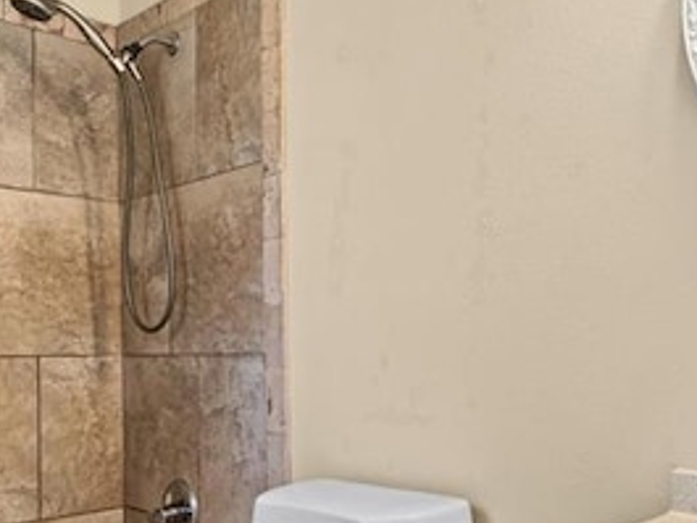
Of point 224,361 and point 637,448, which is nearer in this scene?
point 637,448

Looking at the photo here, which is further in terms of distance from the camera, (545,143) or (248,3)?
(248,3)

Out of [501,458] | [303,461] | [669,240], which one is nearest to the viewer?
[669,240]

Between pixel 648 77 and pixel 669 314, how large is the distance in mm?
381

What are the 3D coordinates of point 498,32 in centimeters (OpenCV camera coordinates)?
(29, -42, 152)

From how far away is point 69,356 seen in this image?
8.05 ft

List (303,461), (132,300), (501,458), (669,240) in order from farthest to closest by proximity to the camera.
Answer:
1. (132,300)
2. (303,461)
3. (501,458)
4. (669,240)

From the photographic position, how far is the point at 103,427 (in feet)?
8.18

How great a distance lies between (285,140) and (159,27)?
714 millimetres

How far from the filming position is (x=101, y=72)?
2.61 metres

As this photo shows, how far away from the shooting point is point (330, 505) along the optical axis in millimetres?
1472

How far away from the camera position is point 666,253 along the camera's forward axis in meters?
1.21

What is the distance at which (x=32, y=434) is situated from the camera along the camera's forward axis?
2.37 metres

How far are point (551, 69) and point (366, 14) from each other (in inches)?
21.2

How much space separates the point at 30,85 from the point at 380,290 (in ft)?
4.29

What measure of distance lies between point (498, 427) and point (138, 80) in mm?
1520

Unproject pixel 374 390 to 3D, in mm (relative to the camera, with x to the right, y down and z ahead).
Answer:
(63, 276, 1723)

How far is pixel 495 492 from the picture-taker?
1.45 metres

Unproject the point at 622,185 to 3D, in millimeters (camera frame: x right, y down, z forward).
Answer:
(450, -125, 1283)

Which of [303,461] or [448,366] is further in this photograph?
[303,461]

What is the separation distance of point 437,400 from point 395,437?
0.15 m

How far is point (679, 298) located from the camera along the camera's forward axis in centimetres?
119

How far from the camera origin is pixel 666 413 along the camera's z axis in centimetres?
119
